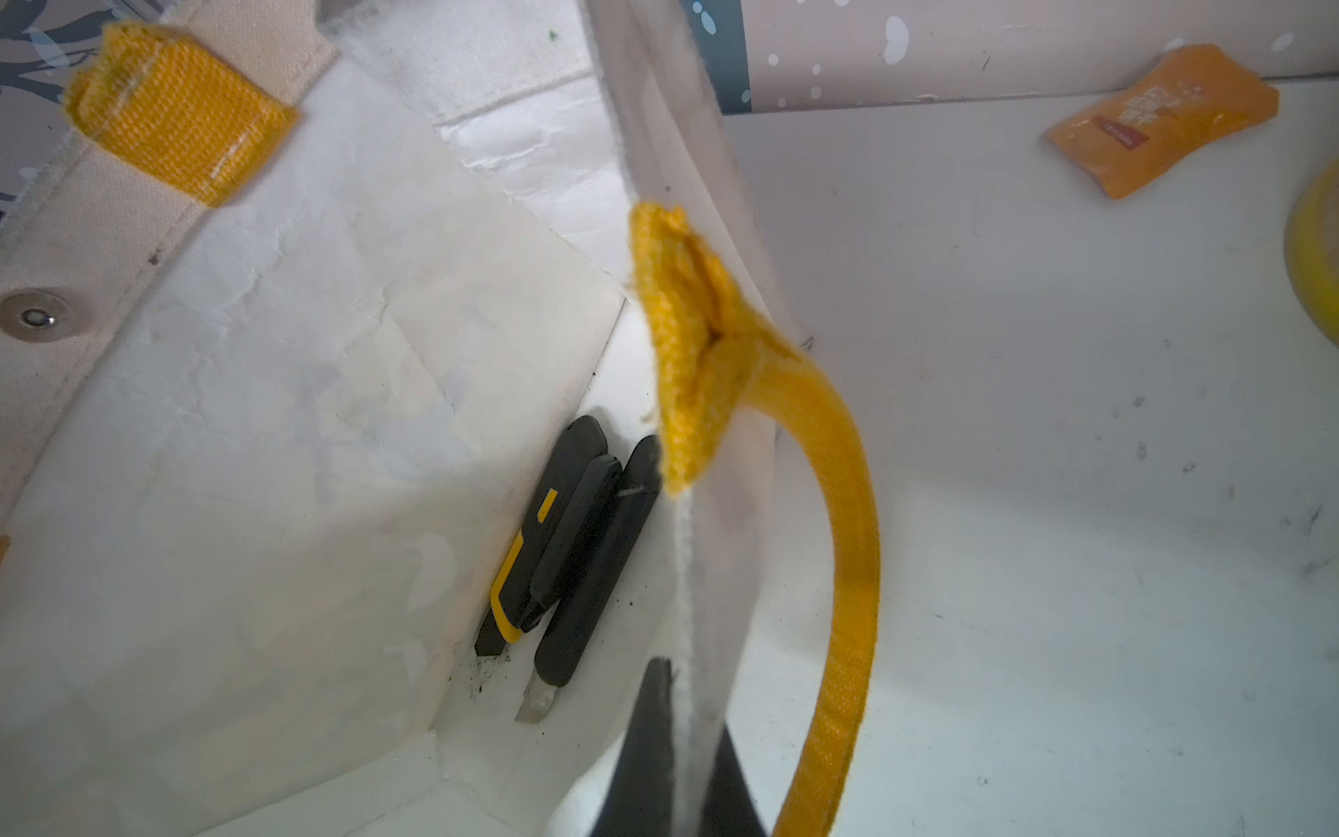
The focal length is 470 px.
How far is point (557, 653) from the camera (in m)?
0.27
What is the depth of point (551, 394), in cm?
29.2
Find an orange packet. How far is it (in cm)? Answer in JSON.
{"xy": [1159, 117], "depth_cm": 27.0}
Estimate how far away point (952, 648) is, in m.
0.23
